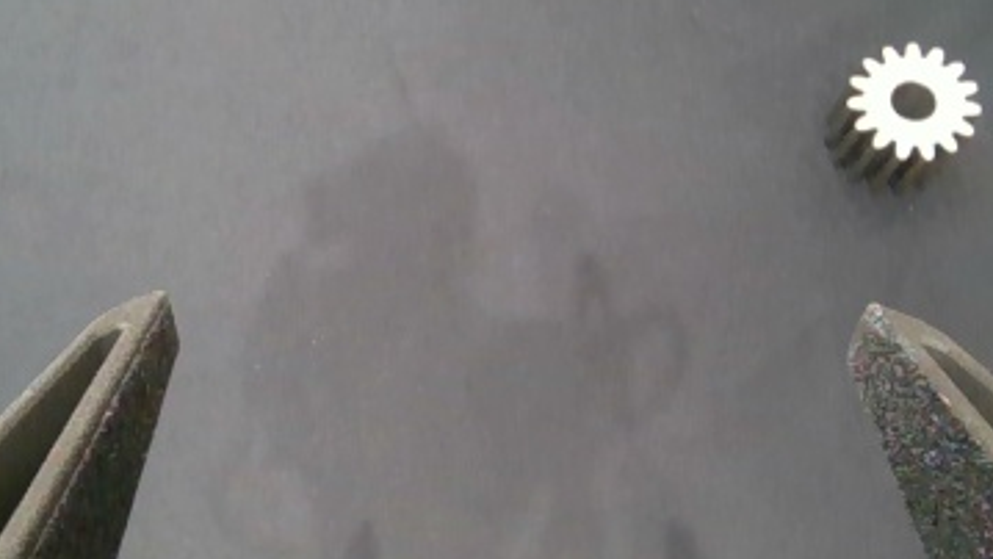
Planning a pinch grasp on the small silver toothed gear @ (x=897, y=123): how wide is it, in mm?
About 39 mm.

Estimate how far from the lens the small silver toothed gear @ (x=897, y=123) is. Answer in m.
About 0.293 m.

